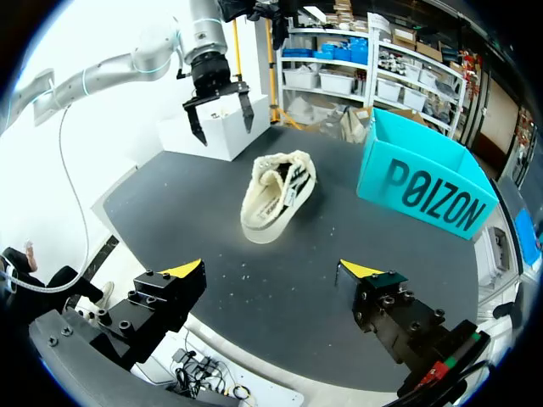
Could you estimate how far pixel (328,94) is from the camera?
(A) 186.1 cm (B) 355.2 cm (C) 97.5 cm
(A) 186.1 cm
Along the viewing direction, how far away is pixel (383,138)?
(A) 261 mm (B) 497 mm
(B) 497 mm
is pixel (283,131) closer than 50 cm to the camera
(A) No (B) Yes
(A) No
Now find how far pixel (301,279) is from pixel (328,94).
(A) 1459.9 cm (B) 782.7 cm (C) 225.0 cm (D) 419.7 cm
(C) 225.0 cm
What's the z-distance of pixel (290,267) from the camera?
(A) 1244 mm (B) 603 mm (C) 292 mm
(C) 292 mm
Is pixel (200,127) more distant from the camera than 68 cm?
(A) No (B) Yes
(A) No
